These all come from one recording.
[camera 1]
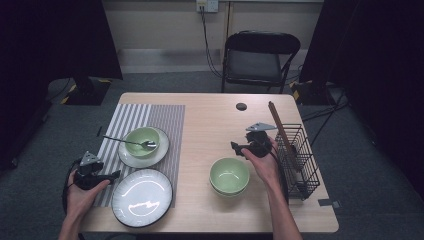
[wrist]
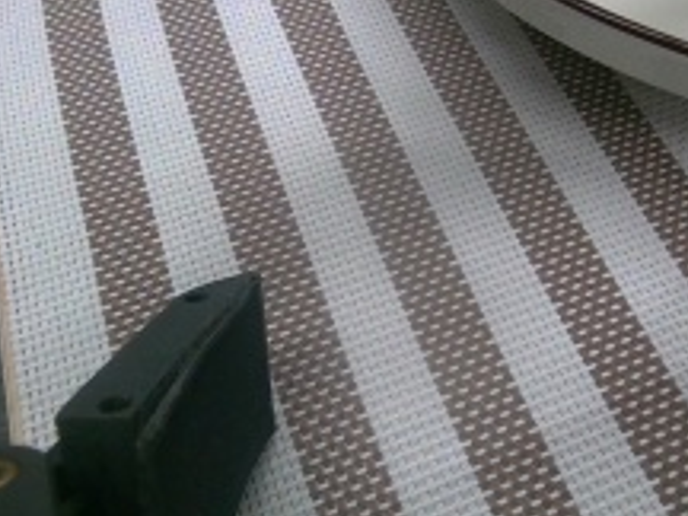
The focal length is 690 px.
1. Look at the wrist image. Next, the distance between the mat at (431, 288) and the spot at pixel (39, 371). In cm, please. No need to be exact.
6 cm
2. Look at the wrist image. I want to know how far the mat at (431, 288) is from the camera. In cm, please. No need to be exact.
11 cm
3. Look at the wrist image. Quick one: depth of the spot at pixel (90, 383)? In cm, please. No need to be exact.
7 cm
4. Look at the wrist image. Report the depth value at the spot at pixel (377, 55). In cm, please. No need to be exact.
14 cm
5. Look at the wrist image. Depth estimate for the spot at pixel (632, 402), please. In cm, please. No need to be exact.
10 cm
